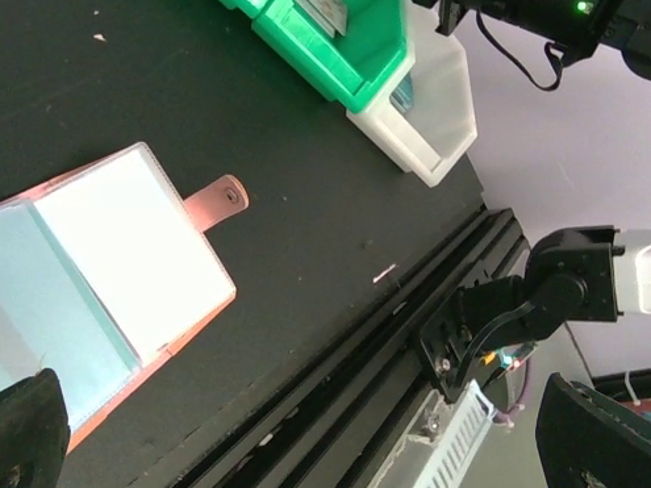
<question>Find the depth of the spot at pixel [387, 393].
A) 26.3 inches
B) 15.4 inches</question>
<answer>B</answer>
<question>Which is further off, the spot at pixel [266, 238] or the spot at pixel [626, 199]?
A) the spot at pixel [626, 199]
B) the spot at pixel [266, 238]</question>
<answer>A</answer>
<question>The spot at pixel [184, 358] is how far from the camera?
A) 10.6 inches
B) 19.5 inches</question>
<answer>A</answer>
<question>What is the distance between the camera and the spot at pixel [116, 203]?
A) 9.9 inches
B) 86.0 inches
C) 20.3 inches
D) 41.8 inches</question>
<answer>A</answer>
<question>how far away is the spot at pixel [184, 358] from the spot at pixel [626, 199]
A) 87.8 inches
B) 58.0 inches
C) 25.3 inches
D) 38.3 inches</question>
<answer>C</answer>
